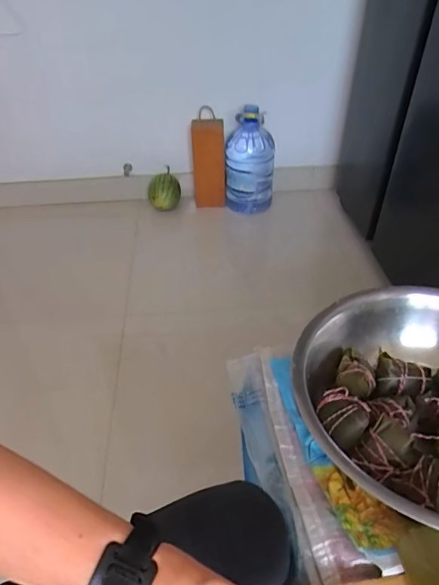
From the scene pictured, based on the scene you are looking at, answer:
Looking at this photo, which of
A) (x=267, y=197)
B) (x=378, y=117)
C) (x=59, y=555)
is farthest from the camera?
(x=267, y=197)

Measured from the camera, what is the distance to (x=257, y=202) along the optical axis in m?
1.901

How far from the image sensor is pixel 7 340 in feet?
5.628

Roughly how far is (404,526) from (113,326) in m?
1.437

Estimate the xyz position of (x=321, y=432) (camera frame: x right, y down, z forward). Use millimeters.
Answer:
(126, 173, 530)

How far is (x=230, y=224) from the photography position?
1876 mm

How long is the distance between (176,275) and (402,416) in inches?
55.05

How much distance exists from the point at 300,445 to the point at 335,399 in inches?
3.16

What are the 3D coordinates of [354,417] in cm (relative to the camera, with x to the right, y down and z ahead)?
(17.4, 16.0, 55.1)

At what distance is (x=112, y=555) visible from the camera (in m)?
0.273

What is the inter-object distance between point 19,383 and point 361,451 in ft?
5.057

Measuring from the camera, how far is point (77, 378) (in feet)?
5.684

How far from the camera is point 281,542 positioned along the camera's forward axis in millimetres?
450

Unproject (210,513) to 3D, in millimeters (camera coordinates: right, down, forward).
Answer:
(-9, 231, 450)

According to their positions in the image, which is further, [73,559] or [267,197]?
[267,197]

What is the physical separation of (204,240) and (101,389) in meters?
0.771

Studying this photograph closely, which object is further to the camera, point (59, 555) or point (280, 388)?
point (280, 388)

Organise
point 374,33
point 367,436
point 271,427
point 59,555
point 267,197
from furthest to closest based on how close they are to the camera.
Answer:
point 267,197
point 374,33
point 271,427
point 367,436
point 59,555

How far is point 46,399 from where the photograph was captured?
1725 millimetres

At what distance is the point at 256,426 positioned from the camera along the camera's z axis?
61.2cm

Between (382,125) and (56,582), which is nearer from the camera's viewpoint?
(56,582)

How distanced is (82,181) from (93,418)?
3.555 feet

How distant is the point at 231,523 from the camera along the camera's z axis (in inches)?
17.69
